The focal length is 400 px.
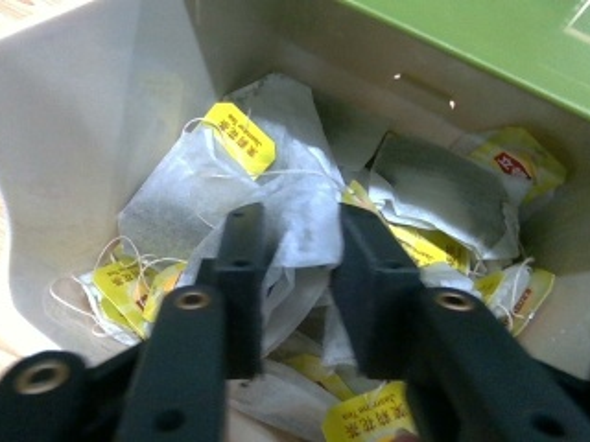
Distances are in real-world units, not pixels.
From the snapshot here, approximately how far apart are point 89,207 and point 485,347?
0.345 ft

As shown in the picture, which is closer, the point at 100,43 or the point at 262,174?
the point at 100,43

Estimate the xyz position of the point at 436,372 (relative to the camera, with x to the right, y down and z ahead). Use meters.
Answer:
(0.022, 0.024, 0.065)

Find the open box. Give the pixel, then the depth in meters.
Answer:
(54, 118), 0.087 meters

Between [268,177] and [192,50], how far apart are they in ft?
0.15

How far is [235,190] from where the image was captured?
0.356ft

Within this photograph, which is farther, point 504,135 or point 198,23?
point 504,135

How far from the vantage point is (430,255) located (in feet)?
0.45

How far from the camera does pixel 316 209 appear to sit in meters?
0.10

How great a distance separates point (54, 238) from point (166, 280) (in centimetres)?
3.3

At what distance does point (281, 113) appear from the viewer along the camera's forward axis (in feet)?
0.47

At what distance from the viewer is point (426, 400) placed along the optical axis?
70 mm

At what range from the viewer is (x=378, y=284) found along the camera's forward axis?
75 mm

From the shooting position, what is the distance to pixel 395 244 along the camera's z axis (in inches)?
3.34

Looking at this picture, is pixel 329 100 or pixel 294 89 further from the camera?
pixel 329 100

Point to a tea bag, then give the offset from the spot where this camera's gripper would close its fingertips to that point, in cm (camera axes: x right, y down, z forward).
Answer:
(275, 197), offset (-0.4, -1.2, -0.9)

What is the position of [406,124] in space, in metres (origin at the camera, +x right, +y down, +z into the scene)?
(0.045, -0.040, 0.168)

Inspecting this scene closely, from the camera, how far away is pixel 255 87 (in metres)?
0.15
